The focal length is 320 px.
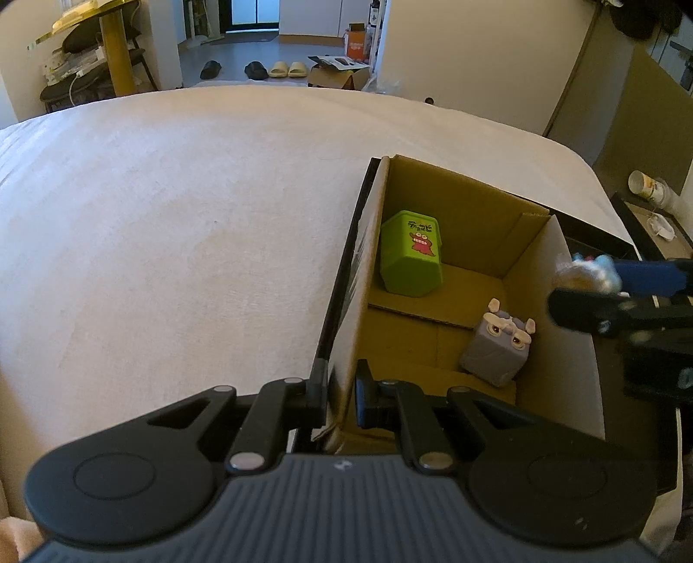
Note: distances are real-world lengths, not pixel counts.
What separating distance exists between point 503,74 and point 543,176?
1122mm

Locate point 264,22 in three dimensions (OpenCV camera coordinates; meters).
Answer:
(-0.723, -2.427, 2.114)

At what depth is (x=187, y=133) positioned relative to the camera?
400 mm

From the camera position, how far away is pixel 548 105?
1161 mm

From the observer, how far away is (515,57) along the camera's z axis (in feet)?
3.323

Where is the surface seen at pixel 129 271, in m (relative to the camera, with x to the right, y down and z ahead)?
(-0.207, -0.018, 0.262)

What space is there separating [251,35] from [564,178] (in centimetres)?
288.4

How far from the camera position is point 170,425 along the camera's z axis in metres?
0.072

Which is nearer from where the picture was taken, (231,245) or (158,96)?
(231,245)

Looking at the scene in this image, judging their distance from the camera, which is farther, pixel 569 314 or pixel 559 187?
pixel 559 187

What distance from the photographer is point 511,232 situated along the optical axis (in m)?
0.246

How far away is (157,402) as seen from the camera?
201 millimetres

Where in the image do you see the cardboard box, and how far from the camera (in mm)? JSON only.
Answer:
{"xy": [471, 208], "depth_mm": 240}

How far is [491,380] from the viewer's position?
220mm

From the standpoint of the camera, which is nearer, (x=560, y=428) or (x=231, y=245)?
(x=560, y=428)

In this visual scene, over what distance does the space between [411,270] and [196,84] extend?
74.46 inches

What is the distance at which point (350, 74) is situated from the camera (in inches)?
46.58

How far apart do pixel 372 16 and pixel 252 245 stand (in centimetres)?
163.5
